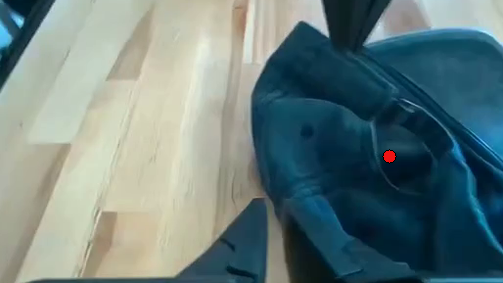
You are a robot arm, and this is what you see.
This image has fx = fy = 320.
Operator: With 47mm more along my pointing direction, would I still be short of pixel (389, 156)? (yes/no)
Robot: yes
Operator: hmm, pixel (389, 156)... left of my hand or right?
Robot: right
